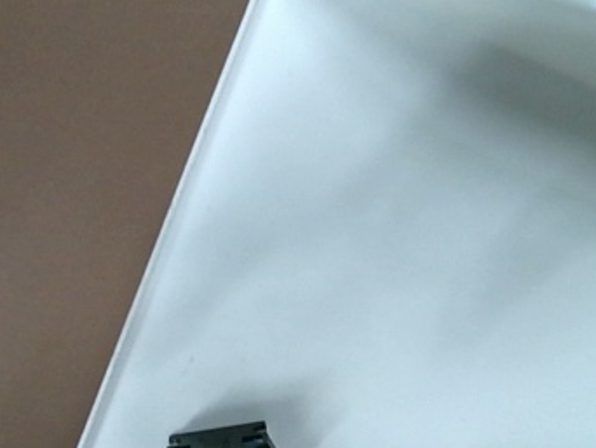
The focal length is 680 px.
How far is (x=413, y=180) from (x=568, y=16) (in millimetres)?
63

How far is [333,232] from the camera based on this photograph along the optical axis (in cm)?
21.6

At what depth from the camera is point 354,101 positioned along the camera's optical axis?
0.689 ft

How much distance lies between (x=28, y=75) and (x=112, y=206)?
7.8 cm

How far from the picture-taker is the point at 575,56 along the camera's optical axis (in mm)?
210

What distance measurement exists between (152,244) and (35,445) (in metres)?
0.13

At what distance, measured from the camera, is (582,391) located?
0.766 ft

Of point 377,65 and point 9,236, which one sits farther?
point 9,236

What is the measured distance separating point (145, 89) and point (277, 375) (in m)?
0.18

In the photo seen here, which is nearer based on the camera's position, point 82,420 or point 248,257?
point 248,257

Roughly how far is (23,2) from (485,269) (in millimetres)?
252

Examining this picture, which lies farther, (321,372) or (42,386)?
(42,386)

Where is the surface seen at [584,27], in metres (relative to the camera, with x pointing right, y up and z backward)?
(0.082, 0.057, -0.209)

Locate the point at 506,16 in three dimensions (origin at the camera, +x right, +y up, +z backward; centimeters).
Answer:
(5.9, 6.0, -20.5)

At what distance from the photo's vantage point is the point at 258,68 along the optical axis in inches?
8.06

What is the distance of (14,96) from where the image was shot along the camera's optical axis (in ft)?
1.08

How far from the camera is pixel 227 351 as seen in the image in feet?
0.72

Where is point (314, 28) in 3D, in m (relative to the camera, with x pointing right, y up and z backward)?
(0.004, 0.058, -0.204)

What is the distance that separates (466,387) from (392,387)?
0.02m

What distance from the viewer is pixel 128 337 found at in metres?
0.22

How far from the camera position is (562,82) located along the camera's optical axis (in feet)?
0.69
